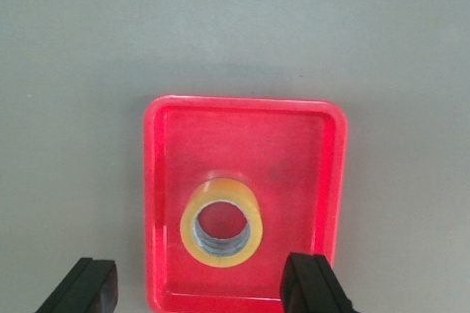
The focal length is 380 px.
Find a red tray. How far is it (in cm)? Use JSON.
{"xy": [281, 146], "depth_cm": 53.2}
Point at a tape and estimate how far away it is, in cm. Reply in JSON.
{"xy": [216, 252], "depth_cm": 52.8}
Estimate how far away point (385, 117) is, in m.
0.518
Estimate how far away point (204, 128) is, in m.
0.530
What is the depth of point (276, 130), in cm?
52.7
